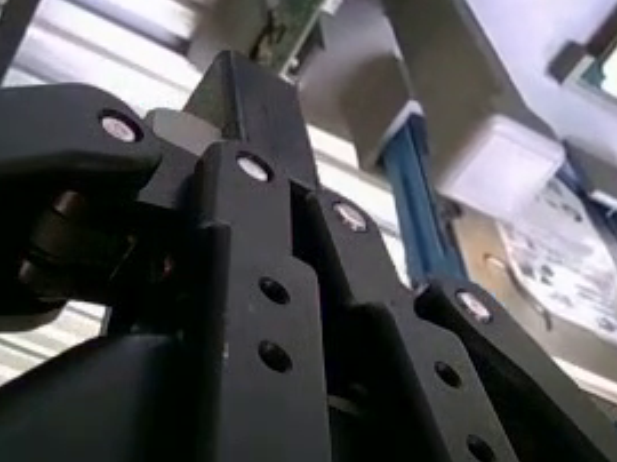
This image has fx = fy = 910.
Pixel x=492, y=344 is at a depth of 11.4 cm.
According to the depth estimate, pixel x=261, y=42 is 33.2 cm from the camera.
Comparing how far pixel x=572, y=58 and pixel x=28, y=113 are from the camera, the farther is pixel x=572, y=58.
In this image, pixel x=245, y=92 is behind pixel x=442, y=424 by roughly 6.1 cm.
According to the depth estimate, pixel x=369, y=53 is 38.4 cm from the camera.
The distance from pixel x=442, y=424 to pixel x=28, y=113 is 5.6 cm.
